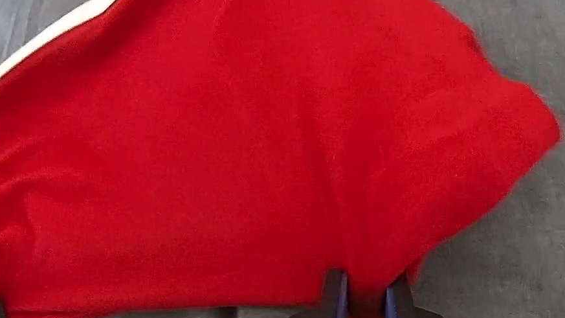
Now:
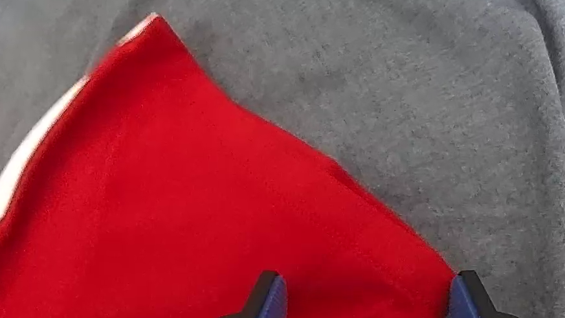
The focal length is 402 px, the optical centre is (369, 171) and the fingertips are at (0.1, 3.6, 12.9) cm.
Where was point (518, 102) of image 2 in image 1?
out of view
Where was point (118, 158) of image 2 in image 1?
out of view
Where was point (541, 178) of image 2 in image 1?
out of view
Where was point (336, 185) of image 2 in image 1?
[468, 51]
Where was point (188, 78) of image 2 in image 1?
out of view
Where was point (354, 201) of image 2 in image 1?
[481, 67]
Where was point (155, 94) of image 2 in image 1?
out of view
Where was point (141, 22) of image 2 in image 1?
out of view
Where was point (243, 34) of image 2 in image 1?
out of view
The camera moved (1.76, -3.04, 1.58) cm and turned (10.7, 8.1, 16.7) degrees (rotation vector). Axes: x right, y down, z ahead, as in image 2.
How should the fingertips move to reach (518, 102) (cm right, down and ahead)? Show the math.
In image 1: out of view, so can't triangulate
Depth by eye ~ 15.4 cm
Right of the camera ~ 6.1 cm
Down from the camera ~ -2.8 cm
Offset = (right, down, depth) - fingertips = (6.1, -2.8, 15.4) - (0.1, 3.6, 12.9) = (6.0, -6.4, 2.5) cm
Between the fingers? no
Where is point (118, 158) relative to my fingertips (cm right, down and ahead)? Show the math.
In image 1: out of view, so can't triangulate
Depth by eye ~ 15.9 cm
Right of the camera ~ -11.6 cm
Down from the camera ~ -0.6 cm
Offset = (right, down, depth) - fingertips = (-11.6, -0.6, 15.9) - (0.1, 3.6, 12.9) = (-11.7, -4.2, 3.0) cm
Between the fingers? no
